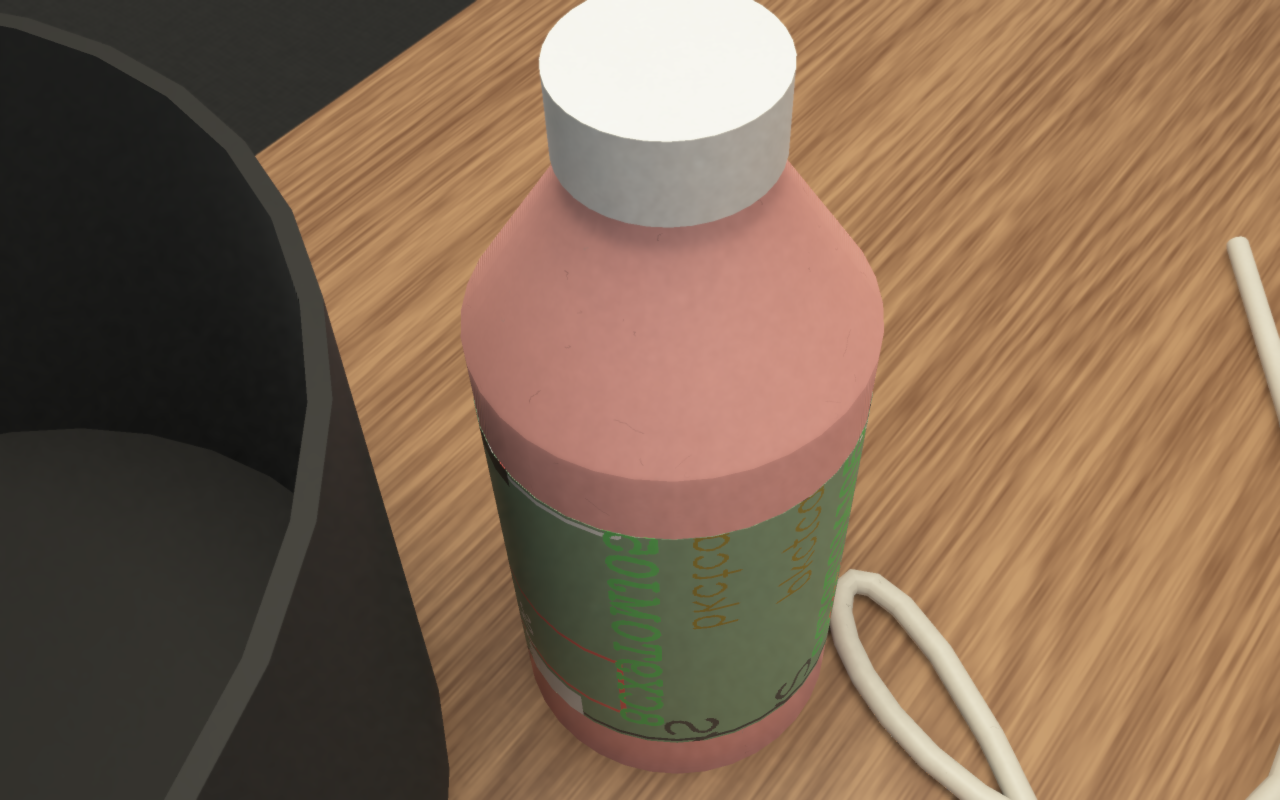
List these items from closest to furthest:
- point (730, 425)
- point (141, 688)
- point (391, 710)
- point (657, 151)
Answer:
point (657, 151) → point (730, 425) → point (391, 710) → point (141, 688)

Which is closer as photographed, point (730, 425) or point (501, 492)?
point (730, 425)

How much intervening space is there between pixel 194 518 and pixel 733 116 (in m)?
0.182

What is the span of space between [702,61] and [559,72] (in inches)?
0.65

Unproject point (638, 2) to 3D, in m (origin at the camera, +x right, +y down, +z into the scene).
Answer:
(0.000, -0.049, 0.153)

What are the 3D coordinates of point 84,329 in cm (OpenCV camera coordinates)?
(-11.6, -1.5, 26.2)

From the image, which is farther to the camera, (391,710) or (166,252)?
(166,252)

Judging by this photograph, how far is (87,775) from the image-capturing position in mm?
239

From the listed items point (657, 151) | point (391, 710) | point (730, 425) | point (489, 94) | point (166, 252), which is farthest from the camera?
point (489, 94)

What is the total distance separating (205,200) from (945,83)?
0.767ft

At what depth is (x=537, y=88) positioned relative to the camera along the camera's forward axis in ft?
1.209

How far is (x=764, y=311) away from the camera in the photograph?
15.7 cm

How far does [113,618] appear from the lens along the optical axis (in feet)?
0.852

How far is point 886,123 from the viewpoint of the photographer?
13.95 inches

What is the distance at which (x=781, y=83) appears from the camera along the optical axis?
0.469 feet

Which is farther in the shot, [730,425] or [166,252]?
[166,252]

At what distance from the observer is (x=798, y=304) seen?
0.525ft

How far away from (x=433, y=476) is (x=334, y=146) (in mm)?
121

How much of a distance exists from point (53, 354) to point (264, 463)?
5.0 centimetres

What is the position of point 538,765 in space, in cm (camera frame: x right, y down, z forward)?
(-2.0, 7.0, 24.2)

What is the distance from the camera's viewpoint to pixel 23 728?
24.5 centimetres

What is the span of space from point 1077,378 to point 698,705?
13.6 centimetres

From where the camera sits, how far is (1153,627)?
0.839 feet
